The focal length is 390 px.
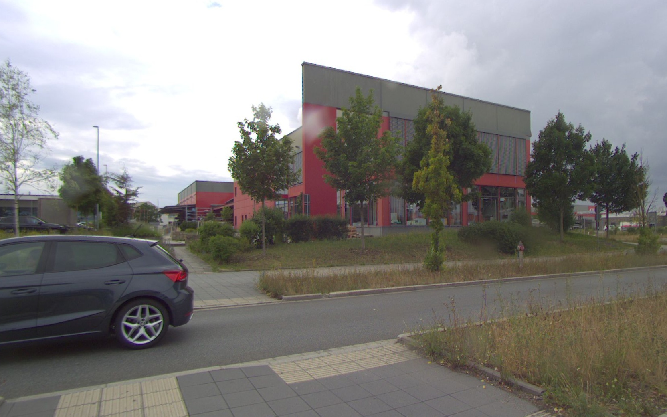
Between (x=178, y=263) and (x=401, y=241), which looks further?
(x=401, y=241)

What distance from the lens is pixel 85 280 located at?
482 cm

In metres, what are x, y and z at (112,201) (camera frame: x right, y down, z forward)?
(-11.76, -0.36, 21.61)

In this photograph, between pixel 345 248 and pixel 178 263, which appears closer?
pixel 178 263

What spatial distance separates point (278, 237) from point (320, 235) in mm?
2691

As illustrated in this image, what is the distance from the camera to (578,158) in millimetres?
28688

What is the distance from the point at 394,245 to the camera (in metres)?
21.0

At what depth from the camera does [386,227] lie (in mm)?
28749

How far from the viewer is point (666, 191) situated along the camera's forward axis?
34.8 m

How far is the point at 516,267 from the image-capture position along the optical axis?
14.1 m

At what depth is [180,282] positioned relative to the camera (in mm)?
5309

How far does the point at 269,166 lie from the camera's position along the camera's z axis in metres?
17.1

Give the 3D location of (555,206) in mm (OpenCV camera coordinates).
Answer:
(16783, -126, 29147)

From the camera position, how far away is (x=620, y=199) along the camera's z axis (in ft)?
103

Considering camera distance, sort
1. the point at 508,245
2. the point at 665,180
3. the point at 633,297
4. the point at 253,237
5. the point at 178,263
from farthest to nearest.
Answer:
the point at 665,180 → the point at 508,245 → the point at 253,237 → the point at 633,297 → the point at 178,263

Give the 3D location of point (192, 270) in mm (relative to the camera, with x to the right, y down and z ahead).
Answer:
(-1932, 810, 5464)

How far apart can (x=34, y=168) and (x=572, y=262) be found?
19918 mm

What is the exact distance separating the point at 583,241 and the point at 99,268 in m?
31.8

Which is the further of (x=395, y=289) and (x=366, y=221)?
(x=366, y=221)

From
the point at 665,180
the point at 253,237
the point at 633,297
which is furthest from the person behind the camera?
the point at 665,180

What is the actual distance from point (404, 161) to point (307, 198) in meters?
7.17

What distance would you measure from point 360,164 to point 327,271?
264 inches

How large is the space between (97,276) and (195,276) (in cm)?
112
